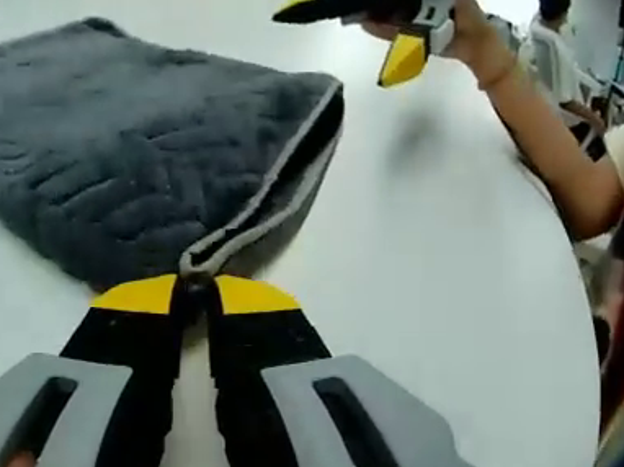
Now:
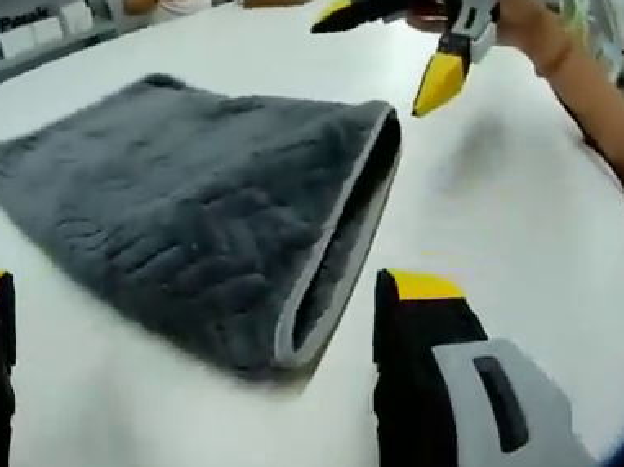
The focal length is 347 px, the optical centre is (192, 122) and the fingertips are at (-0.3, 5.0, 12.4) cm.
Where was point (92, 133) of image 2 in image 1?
[25, 62]
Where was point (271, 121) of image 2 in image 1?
[217, 75]
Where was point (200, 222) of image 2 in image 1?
[140, 155]
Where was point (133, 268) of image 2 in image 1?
[60, 200]
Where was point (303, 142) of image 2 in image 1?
[251, 93]
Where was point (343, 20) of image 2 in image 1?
[303, 13]
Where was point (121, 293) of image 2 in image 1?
[42, 227]
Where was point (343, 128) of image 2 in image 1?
[297, 88]
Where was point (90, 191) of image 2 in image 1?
[19, 114]
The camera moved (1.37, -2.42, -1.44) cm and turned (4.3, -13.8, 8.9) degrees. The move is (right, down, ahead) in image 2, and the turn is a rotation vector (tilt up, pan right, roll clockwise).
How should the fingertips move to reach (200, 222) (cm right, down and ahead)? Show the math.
In image 1: (140, 155)
Lens distortion: too large to triangulate
Depth ≈ 17.7 cm
Right of the camera = (x − centre x) × depth / focal length = (200 − 192) × 17.7 / 347 = 0.4 cm
Down from the camera = (y − centre y) × depth / focal length = (222 − 122) × 17.7 / 347 = 5.1 cm
From the fingertips = (right, down, depth) − fingertips = (0.4, 5.1, 17.7) − (-0.3, 5.0, 12.4) = (0.7, 0.1, 5.3) cm
Between the fingers? no
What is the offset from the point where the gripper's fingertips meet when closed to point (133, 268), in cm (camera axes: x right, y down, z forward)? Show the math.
In image 1: (60, 200)
Lens distortion: too large to triangulate
Depth ≈ 16.5 cm
Right of the camera ≈ -3.0 cm
Down from the camera ≈ 7.5 cm
From the fingertips = (right, down, depth) − fingertips = (-3.0, 7.5, 16.5) − (-0.3, 5.0, 12.4) = (-2.7, 2.5, 4.1) cm
Between the fingers? no
